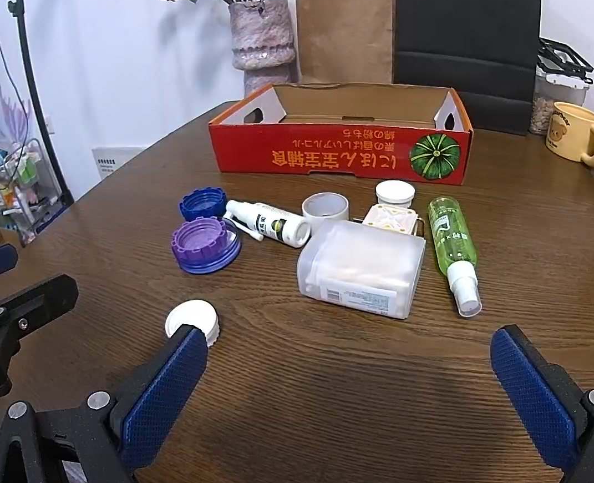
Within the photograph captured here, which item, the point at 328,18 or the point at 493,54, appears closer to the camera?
the point at 493,54

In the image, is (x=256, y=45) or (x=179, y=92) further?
(x=179, y=92)

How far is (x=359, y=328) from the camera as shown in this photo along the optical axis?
0.769 feet

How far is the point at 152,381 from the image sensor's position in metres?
0.078

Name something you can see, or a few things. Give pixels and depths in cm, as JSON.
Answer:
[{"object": "green spray bottle", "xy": [452, 247], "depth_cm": 24.6}]

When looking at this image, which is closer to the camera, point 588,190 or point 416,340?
point 416,340

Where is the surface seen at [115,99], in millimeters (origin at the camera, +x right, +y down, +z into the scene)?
(-641, -466, 973)

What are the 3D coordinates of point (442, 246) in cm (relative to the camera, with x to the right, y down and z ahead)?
(11.6, 0.5, 25.5)

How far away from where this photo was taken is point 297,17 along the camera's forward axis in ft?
1.943

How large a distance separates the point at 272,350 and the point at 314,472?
0.301 feet

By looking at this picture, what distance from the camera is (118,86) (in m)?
0.934

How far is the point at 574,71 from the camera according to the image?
0.378m

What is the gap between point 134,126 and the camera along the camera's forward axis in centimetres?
101.0

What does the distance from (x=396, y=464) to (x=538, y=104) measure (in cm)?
59.1

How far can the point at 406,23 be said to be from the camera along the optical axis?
0.462 metres

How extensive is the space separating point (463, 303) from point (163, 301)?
24.0 cm

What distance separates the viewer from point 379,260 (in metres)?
0.230

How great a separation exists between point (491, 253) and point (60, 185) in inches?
39.83
